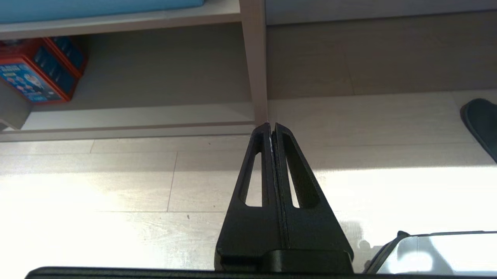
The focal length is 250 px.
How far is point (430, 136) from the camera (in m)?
0.758
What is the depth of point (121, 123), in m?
0.797
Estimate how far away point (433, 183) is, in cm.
69.2
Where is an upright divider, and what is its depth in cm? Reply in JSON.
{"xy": [256, 78], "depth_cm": 59.9}
